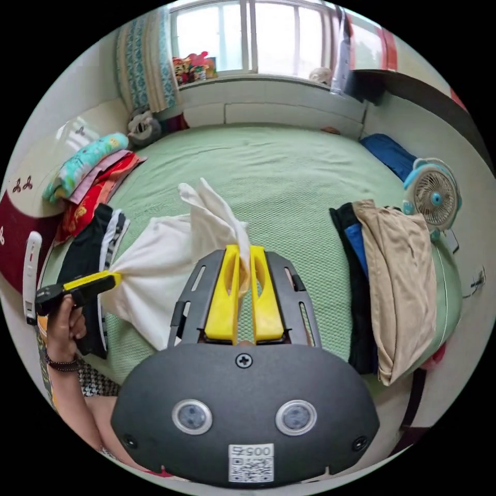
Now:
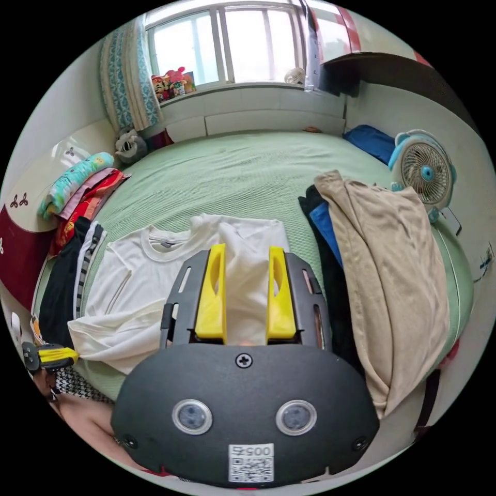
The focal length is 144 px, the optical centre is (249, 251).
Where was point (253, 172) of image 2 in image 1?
[285, 175]
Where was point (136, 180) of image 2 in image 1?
[154, 165]
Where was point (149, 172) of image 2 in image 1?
[168, 158]
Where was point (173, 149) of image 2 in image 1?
[190, 135]
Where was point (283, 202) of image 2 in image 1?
[316, 210]
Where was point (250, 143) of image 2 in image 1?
[272, 138]
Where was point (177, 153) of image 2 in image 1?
[195, 140]
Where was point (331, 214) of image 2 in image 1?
[364, 234]
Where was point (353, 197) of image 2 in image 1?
[381, 224]
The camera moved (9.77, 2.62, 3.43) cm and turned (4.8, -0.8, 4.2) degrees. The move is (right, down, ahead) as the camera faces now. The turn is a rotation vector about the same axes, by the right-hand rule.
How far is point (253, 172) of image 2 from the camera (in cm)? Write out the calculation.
Same point in image 1: (285, 175)
Lens distortion: too large to triangulate
Estimated depth ≈ 44.1 cm
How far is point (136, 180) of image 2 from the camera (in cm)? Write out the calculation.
Same point in image 1: (154, 165)
Lens distortion: too large to triangulate
Estimated depth ≈ 59.8 cm
